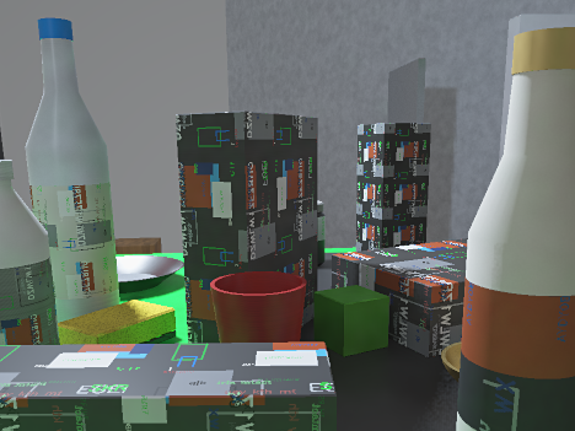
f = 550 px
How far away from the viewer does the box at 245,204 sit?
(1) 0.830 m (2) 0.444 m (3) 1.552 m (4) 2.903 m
(2)
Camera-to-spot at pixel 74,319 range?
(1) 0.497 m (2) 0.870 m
(1)
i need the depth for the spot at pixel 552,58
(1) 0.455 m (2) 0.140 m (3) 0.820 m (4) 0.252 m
(4)
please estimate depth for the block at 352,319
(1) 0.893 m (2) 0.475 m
(2)
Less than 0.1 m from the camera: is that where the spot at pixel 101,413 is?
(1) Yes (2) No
(2)
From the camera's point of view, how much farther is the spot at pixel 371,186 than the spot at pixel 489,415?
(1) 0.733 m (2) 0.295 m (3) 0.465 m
(3)
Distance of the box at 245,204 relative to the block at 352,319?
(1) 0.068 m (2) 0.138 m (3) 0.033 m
(2)
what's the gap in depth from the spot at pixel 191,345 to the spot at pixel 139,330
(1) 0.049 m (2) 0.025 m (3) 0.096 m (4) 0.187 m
(4)
